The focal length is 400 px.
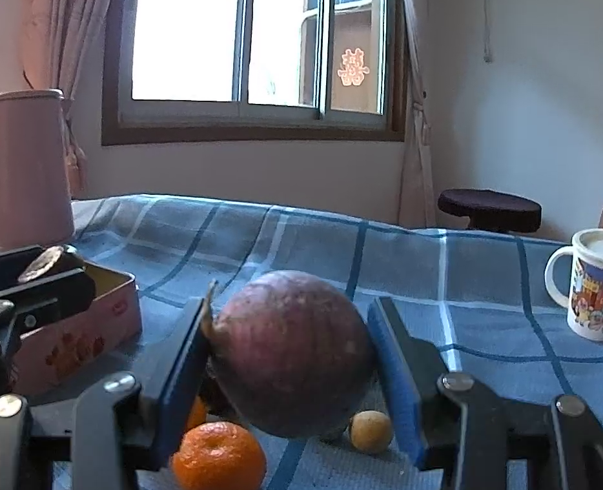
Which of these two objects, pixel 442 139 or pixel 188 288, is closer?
pixel 188 288

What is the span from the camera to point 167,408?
76 mm

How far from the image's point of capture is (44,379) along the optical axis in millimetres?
227

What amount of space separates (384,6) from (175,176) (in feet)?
5.78

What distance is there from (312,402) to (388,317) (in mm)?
32

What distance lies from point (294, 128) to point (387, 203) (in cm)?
97.3

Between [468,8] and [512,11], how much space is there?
1.077 ft

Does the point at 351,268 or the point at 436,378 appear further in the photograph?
the point at 351,268

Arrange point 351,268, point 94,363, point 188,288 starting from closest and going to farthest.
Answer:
point 94,363 → point 188,288 → point 351,268

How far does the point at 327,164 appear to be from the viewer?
6.584 feet

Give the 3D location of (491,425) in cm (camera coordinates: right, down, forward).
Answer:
(3.7, 3.6, 6.6)

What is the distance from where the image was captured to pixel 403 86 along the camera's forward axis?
234.5 cm

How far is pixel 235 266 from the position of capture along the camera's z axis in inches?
18.51

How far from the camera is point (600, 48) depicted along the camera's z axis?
1.64 metres

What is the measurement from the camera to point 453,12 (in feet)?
7.40

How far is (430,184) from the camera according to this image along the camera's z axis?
8.278 ft

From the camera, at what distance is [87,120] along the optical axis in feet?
3.62

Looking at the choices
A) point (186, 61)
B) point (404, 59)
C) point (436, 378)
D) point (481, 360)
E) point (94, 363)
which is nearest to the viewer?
point (436, 378)

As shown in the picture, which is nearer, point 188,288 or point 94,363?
point 94,363

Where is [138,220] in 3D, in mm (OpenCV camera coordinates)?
(-236, -32, 540)

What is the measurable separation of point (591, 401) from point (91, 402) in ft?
1.10

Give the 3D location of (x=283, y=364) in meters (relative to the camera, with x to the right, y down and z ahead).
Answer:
(-0.004, 0.029, 0.094)

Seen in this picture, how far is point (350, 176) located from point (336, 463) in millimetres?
2041
